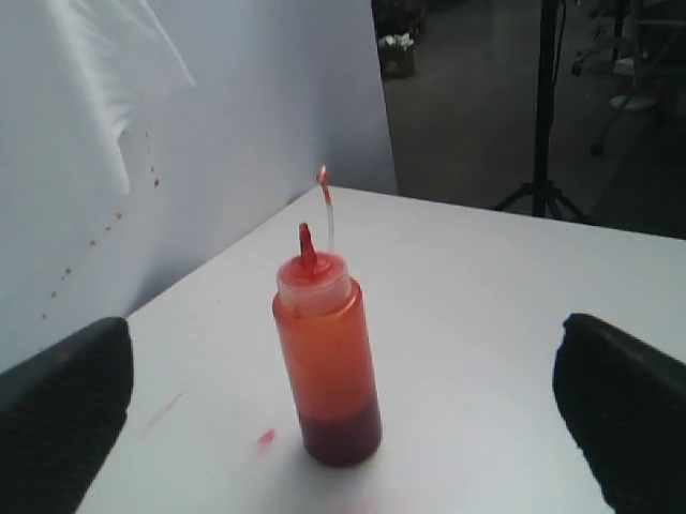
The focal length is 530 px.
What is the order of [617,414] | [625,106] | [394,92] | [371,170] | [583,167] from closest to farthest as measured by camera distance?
[617,414], [371,170], [583,167], [625,106], [394,92]

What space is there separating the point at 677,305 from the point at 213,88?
0.610 metres

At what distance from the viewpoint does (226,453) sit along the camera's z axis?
466 mm

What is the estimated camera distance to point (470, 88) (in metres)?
4.240

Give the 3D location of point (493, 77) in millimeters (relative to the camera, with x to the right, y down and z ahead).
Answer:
(1263, -1290, 4394)

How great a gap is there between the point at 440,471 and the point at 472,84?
4288mm

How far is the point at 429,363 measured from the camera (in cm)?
52.1

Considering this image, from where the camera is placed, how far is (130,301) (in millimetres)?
680

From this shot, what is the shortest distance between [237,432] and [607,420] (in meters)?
0.444

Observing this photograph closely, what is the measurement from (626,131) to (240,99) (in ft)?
9.839

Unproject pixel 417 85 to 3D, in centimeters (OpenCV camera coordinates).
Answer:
(66.0, -128.1, 456.8)

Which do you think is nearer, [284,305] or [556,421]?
[284,305]

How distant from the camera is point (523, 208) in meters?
2.384

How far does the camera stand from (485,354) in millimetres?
521

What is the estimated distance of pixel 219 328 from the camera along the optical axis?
623mm

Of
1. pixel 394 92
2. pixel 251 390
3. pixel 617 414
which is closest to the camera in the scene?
pixel 617 414

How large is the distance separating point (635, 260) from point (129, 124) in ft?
2.011

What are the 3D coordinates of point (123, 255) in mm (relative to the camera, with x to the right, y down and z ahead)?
(-270, 28, 659)

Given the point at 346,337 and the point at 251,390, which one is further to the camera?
the point at 251,390

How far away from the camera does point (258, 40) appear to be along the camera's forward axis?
0.771 meters

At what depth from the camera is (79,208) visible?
0.590 m

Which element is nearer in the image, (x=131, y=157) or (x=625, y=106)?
(x=131, y=157)

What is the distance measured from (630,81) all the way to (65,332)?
165.56 inches
